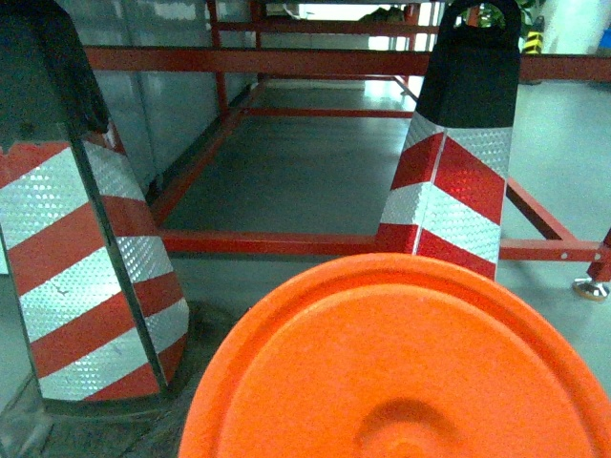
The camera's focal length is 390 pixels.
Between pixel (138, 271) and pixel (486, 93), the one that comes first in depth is pixel (486, 93).
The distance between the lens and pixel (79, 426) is 23.6 inches.
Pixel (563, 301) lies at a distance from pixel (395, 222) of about 26.7 inches.
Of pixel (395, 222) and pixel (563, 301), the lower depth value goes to pixel (395, 222).
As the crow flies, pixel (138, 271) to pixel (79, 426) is 10.9 inches.
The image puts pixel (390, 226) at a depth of 23.9 inches.
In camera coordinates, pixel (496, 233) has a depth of 21.6 inches.
